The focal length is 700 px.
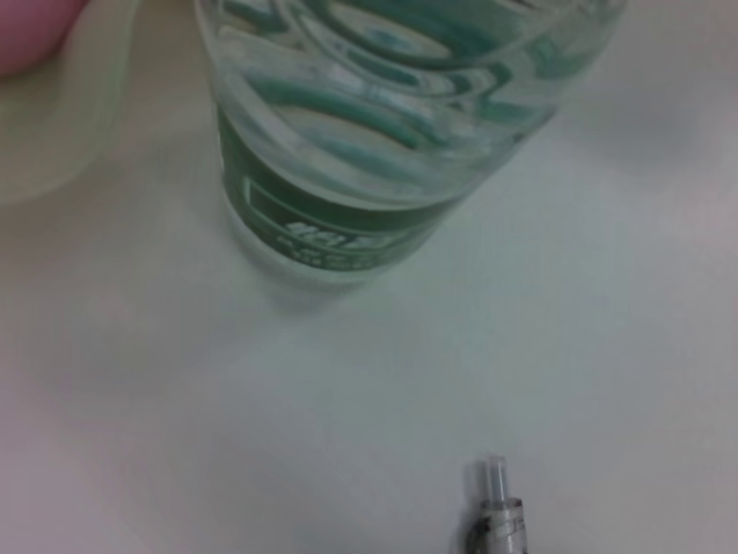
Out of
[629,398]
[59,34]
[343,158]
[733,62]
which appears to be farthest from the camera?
[733,62]

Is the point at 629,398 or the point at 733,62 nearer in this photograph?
the point at 629,398

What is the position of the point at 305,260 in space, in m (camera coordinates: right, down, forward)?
(-0.015, -0.004, 0.166)

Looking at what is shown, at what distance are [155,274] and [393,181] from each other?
0.354 feet

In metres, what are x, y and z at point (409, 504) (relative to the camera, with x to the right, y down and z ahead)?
(0.011, 0.062, 0.193)

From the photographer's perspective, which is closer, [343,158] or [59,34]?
[343,158]

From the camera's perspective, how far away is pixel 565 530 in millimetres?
199

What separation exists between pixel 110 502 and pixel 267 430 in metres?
0.04

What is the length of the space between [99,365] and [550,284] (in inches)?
5.12

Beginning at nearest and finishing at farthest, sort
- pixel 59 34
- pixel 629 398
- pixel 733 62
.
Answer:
pixel 59 34, pixel 629 398, pixel 733 62

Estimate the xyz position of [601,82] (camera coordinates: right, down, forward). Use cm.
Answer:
(7.4, -6.2, 22.8)

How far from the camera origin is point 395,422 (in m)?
0.20

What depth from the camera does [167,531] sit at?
183mm

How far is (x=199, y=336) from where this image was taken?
19.3cm

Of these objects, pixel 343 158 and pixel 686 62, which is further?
pixel 686 62

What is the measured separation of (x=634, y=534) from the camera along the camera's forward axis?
201 mm

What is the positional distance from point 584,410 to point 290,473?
8.6 centimetres

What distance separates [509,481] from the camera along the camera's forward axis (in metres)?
0.20

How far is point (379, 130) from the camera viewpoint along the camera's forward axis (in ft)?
0.31

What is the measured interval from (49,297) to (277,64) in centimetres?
12.6

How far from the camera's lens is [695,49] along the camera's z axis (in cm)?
23.6

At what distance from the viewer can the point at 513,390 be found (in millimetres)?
204

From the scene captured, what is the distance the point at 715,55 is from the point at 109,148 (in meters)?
0.20
